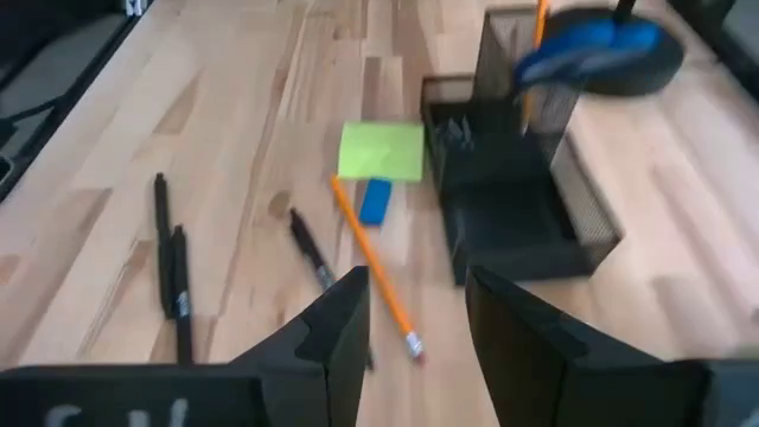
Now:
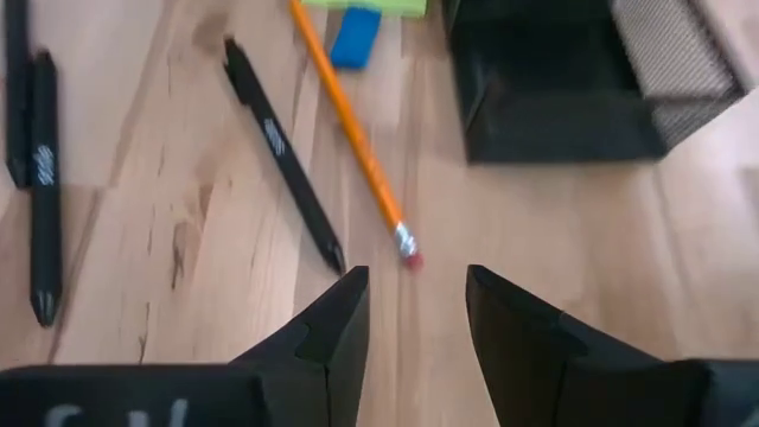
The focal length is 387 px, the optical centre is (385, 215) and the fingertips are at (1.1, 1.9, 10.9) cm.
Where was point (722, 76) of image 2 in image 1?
[607, 228]
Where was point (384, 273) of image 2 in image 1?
[401, 371]
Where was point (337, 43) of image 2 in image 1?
[363, 206]
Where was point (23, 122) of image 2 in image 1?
[169, 277]
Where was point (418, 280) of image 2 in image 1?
[425, 373]
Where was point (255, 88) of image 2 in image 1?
[311, 244]
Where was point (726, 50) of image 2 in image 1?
[607, 212]
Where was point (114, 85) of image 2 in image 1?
[220, 246]
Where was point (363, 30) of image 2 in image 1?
[380, 196]
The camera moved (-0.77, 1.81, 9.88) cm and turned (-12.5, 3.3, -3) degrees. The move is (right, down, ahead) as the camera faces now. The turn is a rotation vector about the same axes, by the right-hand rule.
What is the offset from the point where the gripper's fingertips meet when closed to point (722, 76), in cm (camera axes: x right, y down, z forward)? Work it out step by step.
Same point in image 1: (607, 228)
Lens distortion: small
Corrected for the turn = (607, 228) rotated by (12.5, -3.3, 3) degrees = (582, 155)
Shift in x = 582 − 722 = -140 px
Pixels from centre = 582 − 385 = 197 px
Depth = (focal length × move right − pixels from centre × move ahead) / shift = (387 × (-0.77) − 197 × 9.88) / (-140) = (-297.99 − 1946.36) / (-140) = -2244.35 / (-140) = 16.0 cm
Right of the camera ≈ 14.1 cm
Down from the camera ≈ -5.9 cm
Offset = (right, down, depth) − fingertips = (14.1, -5.9, 16.0) − (1.1, 1.9, 10.9) = (13.0, -7.8, 5.1) cm
Between the fingers? no
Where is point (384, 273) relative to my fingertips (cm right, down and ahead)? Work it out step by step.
Same point in image 1: (401, 371)
Lens distortion: small
Corrected for the turn = (401, 371) rotated by (12.5, -3.3, 3) degrees = (373, 279)
Shift in x = 373 − 384 = -11 px
Pixels from centre = 373 − 385 = -12 px
Depth = (focal length × move right − pixels from centre × move ahead) / shift = (387 × (-0.77) − (-12) × 9.88) / (-11) = (-297.99 − (-118.56)) / (-11) = -179.43 / (-11) = 16.3 cm
Right of the camera = (x − centre x) × depth / focal length = (384 − 385) × 16.3 / 387 = 0.0 cm
Down from the camera = (y − centre y) × depth / focal length = (273 − 215) × 16.3 / 387 = 2.4 cm
Offset = (right, down, depth) − fingertips = (0.0, 2.4, 16.3) − (1.1, 1.9, 10.9) = (-1.1, 0.5, 5.4) cm
Between the fingers? no
